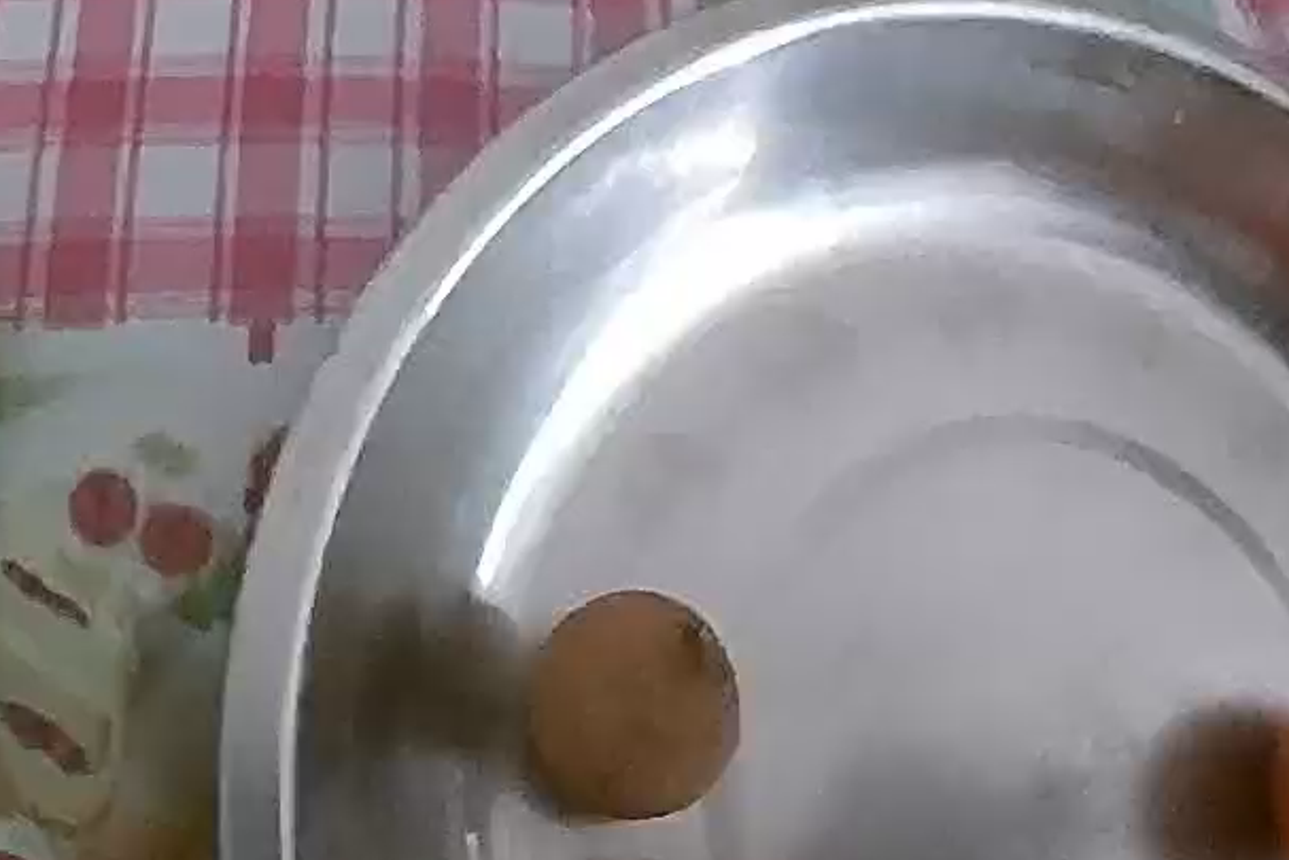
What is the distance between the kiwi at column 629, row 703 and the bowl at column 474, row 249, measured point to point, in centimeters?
5.5 centimeters.

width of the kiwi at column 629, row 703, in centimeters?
2.6 centimeters.

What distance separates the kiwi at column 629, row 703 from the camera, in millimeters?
149 millimeters.

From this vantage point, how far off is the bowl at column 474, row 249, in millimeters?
144 millimeters.

